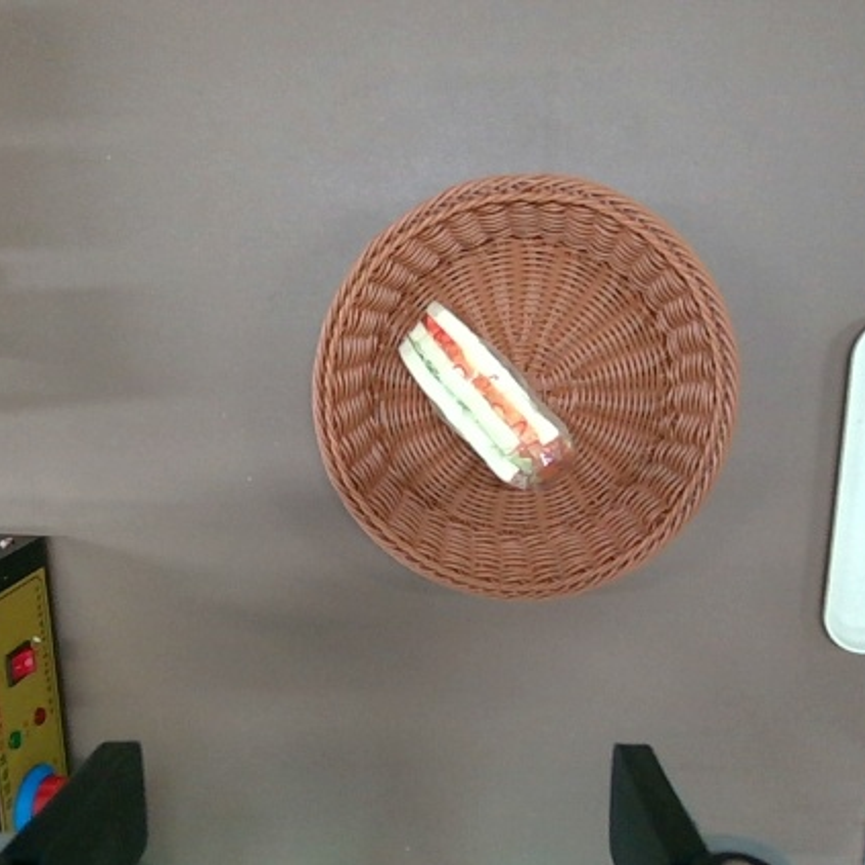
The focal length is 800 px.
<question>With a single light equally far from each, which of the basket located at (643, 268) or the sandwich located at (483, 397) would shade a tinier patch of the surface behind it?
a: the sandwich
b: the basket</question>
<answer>a</answer>
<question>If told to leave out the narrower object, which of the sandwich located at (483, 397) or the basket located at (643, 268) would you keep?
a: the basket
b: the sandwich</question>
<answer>a</answer>
